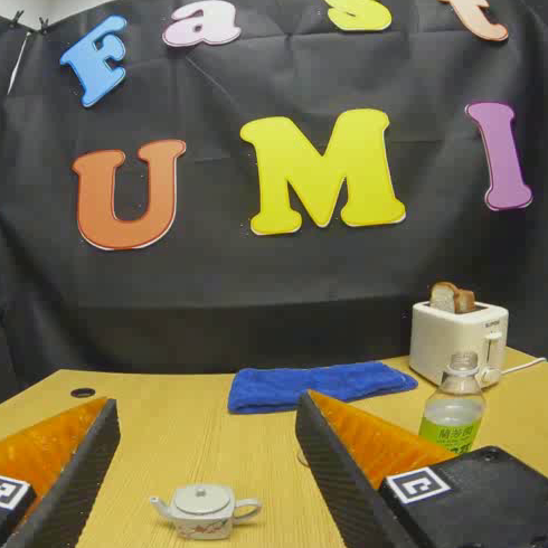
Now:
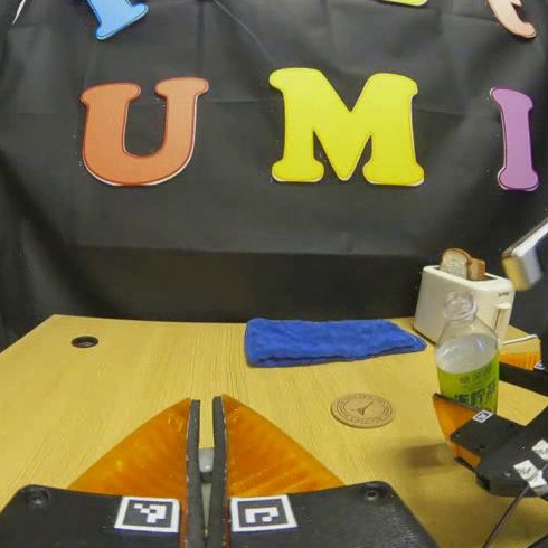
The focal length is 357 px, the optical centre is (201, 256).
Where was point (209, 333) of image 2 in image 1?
[200, 384]
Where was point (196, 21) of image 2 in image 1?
[170, 81]
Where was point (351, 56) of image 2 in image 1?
[320, 96]
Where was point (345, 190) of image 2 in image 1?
[324, 237]
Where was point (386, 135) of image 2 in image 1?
[361, 175]
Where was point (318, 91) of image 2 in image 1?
[288, 139]
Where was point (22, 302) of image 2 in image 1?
[34, 360]
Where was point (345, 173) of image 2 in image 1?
[322, 220]
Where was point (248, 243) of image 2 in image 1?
[234, 296]
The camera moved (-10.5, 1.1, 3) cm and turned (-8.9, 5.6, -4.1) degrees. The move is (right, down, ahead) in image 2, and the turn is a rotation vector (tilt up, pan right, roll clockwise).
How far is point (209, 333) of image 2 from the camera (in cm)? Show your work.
Same point in image 1: (200, 384)
Lens distortion: too large to triangulate
Depth ≈ 71.3 cm
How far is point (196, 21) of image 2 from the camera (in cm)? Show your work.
Same point in image 1: (170, 81)
Lens distortion: too large to triangulate
Depth ≈ 72.0 cm
